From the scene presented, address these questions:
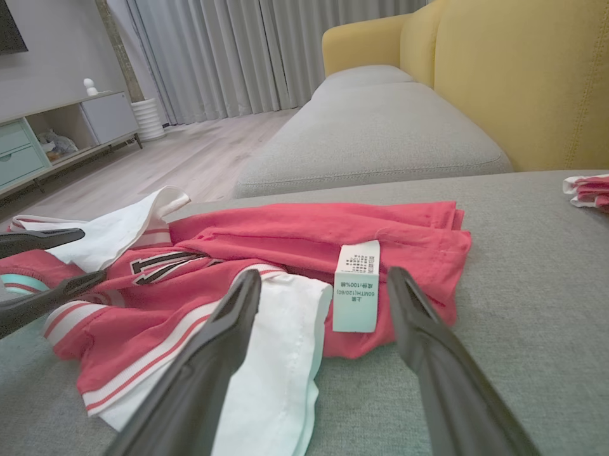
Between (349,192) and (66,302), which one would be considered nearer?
(66,302)

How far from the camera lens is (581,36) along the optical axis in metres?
0.429

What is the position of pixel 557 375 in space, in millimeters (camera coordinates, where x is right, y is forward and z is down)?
(132, 147, 77)

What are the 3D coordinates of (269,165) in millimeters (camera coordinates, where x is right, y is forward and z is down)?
(-71, 652, -126)

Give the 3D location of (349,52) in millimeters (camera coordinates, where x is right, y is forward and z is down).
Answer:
(352, 2515, -1366)

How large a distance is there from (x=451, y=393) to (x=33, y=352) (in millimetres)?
294

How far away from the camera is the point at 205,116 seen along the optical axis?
3.780 meters

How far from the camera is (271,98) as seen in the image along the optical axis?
3575 millimetres

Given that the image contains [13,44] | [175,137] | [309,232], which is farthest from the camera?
[175,137]

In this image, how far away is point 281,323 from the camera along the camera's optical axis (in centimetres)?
17.7

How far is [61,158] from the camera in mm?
2233

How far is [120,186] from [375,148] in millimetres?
1881

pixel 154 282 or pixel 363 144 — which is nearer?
pixel 154 282

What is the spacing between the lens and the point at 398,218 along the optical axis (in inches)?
9.40

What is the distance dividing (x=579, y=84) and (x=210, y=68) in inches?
146.02

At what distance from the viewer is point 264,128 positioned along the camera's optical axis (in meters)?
2.816

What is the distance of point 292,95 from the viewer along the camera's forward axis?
3527mm

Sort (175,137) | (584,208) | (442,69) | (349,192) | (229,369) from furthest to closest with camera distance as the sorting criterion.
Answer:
1. (175,137)
2. (442,69)
3. (349,192)
4. (584,208)
5. (229,369)

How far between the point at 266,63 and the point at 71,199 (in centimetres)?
237.9

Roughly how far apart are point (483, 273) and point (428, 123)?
1.905 feet

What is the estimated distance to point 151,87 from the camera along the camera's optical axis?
3.625 metres

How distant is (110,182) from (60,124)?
796 mm

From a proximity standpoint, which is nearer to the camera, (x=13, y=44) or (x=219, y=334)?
(x=219, y=334)
